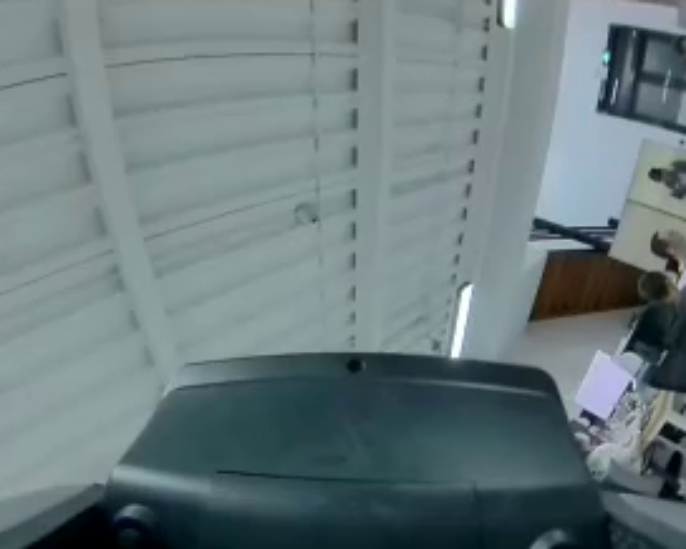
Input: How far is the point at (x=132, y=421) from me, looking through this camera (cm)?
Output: 197.2
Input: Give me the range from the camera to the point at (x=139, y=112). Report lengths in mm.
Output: 1497
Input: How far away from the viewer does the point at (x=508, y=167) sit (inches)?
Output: 148.9
